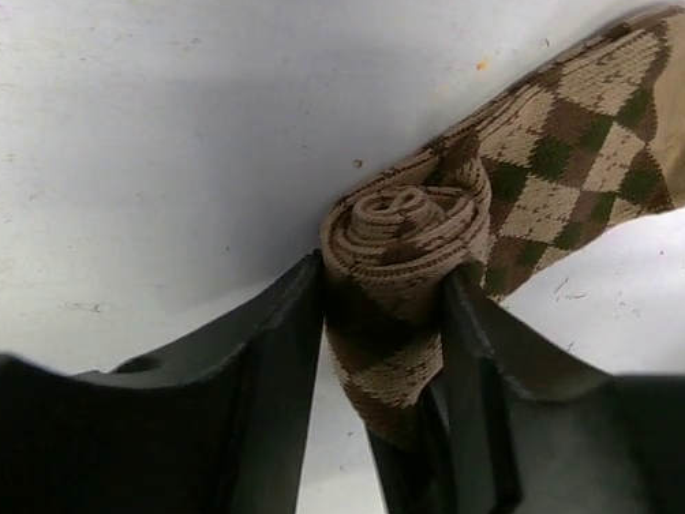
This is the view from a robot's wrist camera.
am I lined up on the argyle sock located at (583, 141) to within 3.3 centimeters
(Y/N) Answer: N
Quick one: depth of the argyle sock located at (583, 141)? Answer: 16.5 centimeters, roughly.
